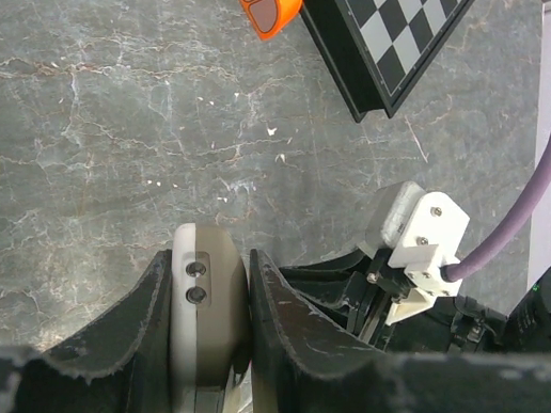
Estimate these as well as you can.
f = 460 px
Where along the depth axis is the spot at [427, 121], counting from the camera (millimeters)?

About 570 millimeters

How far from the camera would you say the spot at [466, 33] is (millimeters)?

About 632 millimeters

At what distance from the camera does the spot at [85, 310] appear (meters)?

About 0.282 meters

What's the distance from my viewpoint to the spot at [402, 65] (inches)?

About 18.0 inches

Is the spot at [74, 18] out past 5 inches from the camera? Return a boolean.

True

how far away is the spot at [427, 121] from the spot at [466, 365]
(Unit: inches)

About 22.4 inches

